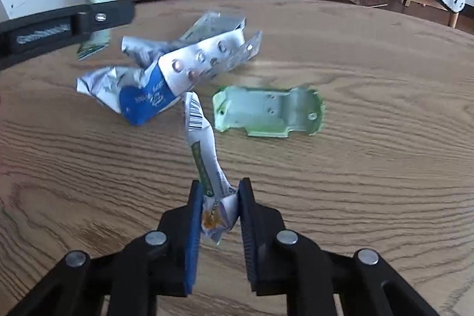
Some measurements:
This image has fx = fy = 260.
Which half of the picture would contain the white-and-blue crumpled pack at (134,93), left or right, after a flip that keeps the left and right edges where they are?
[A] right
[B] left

B

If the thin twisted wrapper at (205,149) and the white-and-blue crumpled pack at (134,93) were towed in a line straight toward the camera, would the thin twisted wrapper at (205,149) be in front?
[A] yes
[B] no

A

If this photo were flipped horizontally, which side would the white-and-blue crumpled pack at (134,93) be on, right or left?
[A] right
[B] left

A

